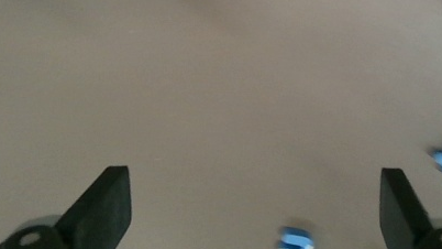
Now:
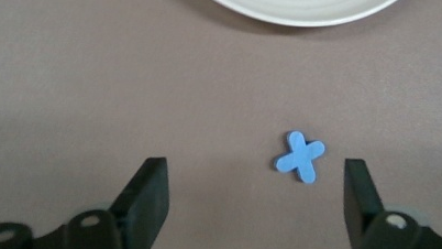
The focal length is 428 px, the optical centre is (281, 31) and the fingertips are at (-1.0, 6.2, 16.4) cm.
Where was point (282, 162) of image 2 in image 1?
[438, 155]
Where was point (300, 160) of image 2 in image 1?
out of view
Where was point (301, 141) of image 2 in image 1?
out of view
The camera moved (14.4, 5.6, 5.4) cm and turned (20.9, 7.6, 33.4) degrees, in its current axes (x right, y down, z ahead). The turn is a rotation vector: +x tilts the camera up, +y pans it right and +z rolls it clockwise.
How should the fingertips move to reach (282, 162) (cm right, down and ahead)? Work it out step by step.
Same point in image 1: (438, 155)
Lens distortion: small
Without the rotation = (438, 155) rotated by (-20.9, -7.6, -33.4) degrees = (488, 220)
Parallax in x = 488 - 282 = 206 px
Pixels from centre = 488 - 281 = 207 px
Depth = (focal length · move right - pixels from centre · move ahead) / parallax = (428 · 14.4 - 207 · 5.4) / 206 = (6163.2 - 1117.8) / 206 = 5045.4 / 206 = 24.5 cm
Right of the camera = (x - centre x) · depth / focal length = (282 - 281) · 24.5 / 428 = 0.1 cm
Down from the camera = (y - centre y) · depth / focal length = (162 - 31) · 24.5 / 428 = 7.5 cm
Offset = (right, down, depth) - fingertips = (0.1, 7.5, 24.5) - (-1.0, 6.2, 16.4) = (1.1, 1.3, 8.1) cm
Between the fingers? no
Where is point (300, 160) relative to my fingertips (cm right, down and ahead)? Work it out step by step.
Same point in image 1: out of view, so can't triangulate
Estimated depth ≈ 23.8 cm
Right of the camera = (x - centre x) · depth / focal length = (300 - 281) · 23.8 / 428 = 1.1 cm
Down from the camera = (y - centre y) · depth / focal length = (160 - 31) · 23.8 / 428 = 7.2 cm
Offset = (right, down, depth) - fingertips = (1.1, 7.2, 23.8) - (-1.0, 6.2, 16.4) = (2.1, 1.0, 7.4) cm
Between the fingers? no
